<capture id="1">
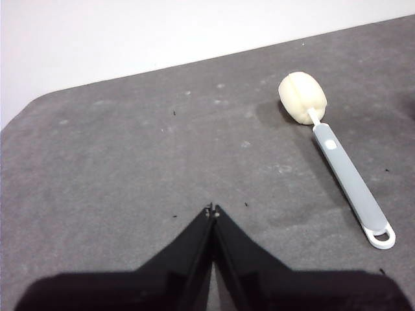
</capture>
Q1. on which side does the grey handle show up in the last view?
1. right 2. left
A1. 1.

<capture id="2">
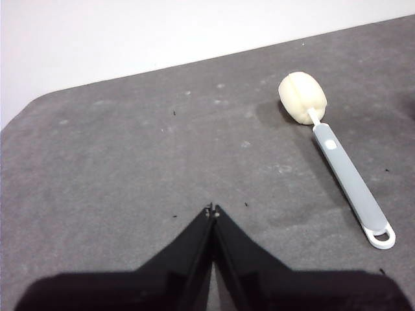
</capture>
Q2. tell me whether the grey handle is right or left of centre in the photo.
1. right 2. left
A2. 1.

